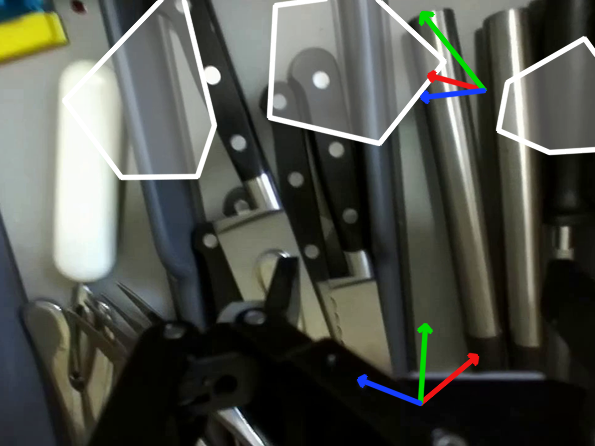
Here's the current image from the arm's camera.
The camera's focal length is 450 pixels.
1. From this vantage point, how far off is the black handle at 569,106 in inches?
7.7
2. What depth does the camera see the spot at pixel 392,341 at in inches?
9.8
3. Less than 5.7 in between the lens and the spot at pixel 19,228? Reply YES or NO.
NO
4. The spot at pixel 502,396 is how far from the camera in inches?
3.4
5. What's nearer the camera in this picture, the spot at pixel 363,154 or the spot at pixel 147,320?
spot at pixel 363,154
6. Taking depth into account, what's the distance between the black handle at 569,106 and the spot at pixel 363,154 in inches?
3.7
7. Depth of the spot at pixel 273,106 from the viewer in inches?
8.8
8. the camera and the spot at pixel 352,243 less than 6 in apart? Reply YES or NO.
NO
